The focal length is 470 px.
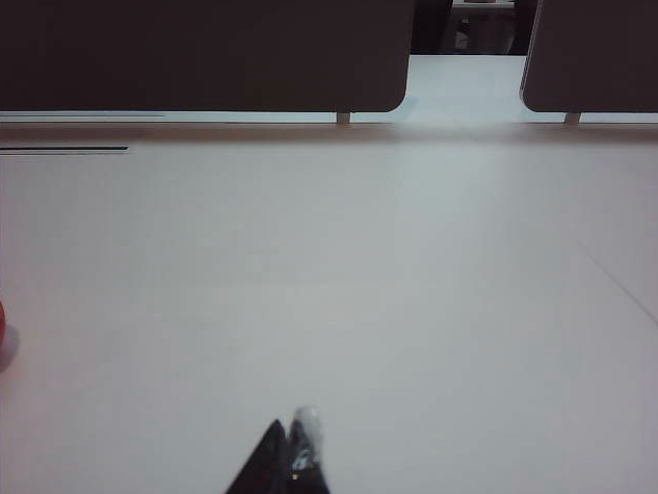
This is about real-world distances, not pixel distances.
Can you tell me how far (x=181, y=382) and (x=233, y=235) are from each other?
197mm

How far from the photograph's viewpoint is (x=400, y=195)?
577mm

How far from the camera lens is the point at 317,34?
742 mm

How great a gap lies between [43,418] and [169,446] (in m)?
0.082

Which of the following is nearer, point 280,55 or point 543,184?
point 543,184

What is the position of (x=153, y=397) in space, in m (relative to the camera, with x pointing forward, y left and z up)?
(0.299, 0.110, -0.094)

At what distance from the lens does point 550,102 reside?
32.83 inches

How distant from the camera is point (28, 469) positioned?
0.254m

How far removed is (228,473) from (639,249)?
44.0cm

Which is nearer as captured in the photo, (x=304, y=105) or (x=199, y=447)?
(x=199, y=447)

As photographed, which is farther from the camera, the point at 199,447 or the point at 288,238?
the point at 288,238

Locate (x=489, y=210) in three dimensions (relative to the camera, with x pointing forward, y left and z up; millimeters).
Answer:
(542, -184, 42)

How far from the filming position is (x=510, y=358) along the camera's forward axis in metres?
0.334

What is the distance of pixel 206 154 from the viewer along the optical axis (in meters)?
0.691

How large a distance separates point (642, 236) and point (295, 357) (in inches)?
15.65

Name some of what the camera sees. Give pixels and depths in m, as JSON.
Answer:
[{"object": "orange", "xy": [0, 317], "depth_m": 0.324}]

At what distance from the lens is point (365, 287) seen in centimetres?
40.5

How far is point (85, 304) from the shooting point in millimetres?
381
